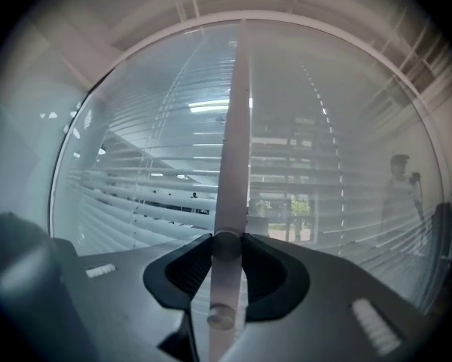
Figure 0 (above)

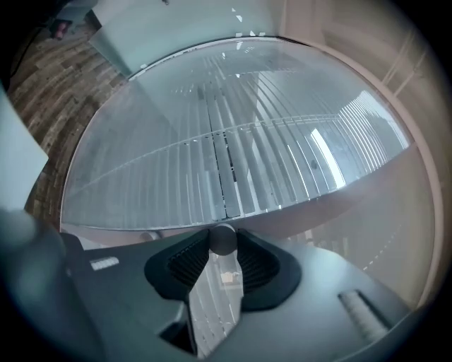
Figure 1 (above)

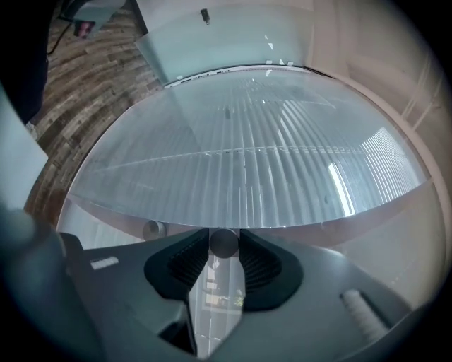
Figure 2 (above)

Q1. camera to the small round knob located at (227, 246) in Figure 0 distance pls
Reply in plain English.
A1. Roughly 9.8cm from the viewpoint.

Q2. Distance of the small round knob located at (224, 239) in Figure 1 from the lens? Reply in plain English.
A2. Somewhere near 9.3cm.

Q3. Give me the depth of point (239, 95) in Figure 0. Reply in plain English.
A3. I'd estimate 11.8cm.

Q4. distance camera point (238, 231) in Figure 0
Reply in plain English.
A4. Point (238, 231) in Figure 0 sits about 10.2cm away.

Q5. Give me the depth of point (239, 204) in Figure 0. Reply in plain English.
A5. Roughly 10.5cm from the viewpoint.

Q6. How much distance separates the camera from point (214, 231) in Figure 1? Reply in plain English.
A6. Point (214, 231) in Figure 1 sits about 9.4cm away.

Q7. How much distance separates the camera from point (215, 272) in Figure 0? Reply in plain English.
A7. Close to 9.5cm.

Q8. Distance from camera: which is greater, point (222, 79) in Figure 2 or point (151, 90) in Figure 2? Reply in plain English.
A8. It would be point (151, 90) in Figure 2.

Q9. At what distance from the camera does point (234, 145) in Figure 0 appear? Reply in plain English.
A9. Point (234, 145) in Figure 0 sits about 11.1cm away.

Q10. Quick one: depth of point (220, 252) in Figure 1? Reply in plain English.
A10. I'd estimate 9.1cm.

